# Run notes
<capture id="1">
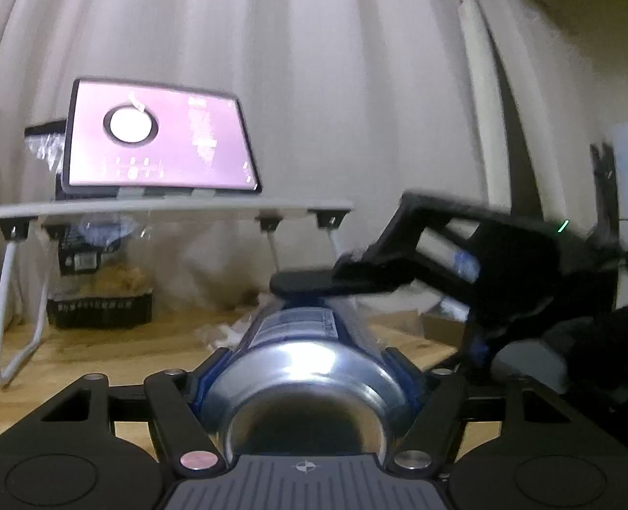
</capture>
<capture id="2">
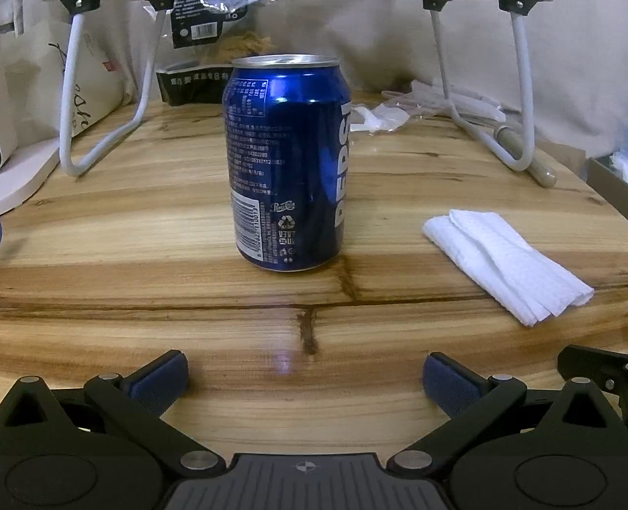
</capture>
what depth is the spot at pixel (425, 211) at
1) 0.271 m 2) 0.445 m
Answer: 1) 0.271 m
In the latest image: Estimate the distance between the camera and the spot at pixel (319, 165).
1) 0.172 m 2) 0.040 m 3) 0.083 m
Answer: 1) 0.172 m
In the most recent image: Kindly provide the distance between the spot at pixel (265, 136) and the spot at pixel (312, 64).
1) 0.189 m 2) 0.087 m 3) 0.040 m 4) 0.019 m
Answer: 3) 0.040 m
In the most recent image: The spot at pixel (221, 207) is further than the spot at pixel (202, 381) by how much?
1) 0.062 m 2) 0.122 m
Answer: 2) 0.122 m
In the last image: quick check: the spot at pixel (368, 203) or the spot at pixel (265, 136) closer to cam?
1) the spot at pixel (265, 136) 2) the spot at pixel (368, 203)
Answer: 1) the spot at pixel (265, 136)
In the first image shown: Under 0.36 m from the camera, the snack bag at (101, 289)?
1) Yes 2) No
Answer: 2) No
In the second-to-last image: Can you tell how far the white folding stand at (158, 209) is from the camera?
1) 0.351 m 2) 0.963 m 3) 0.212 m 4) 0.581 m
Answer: 1) 0.351 m
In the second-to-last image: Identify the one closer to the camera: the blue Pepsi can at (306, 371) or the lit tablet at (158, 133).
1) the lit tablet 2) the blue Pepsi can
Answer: 2) the blue Pepsi can
